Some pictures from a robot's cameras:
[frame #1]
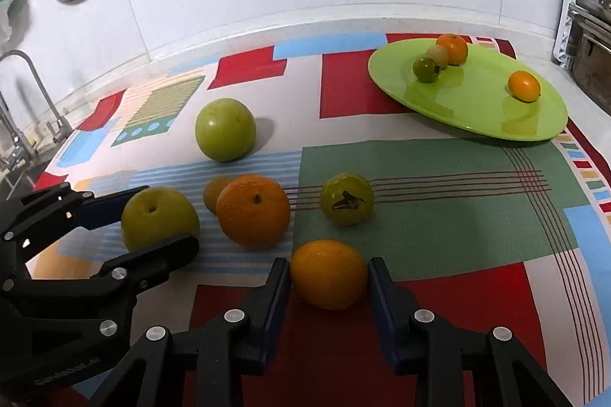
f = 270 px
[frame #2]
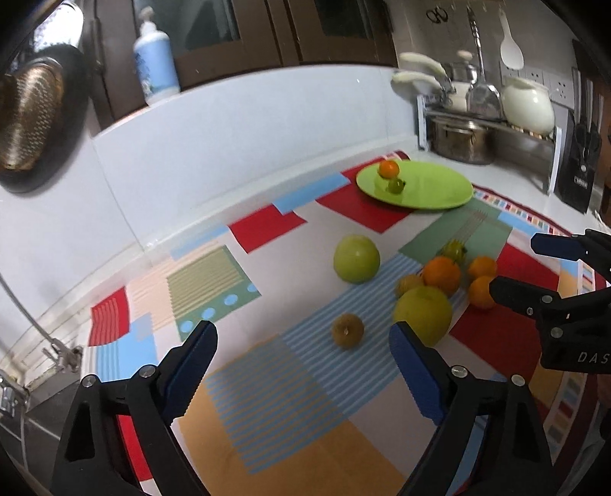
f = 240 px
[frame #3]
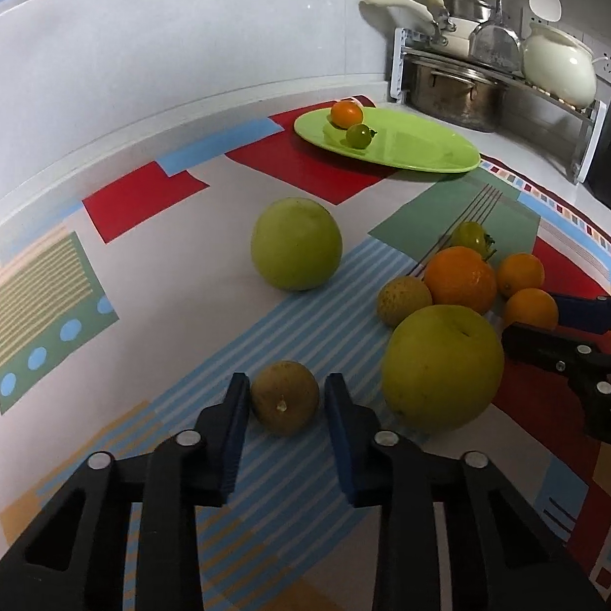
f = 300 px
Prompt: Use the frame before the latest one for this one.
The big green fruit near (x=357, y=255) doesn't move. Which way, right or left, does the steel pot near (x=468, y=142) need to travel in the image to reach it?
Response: left

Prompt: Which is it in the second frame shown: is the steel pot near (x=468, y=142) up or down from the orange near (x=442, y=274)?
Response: up

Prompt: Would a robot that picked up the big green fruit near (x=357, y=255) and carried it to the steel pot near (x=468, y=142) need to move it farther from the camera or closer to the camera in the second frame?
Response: farther

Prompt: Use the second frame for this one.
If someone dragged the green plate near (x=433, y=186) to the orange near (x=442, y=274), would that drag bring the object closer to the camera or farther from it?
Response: closer

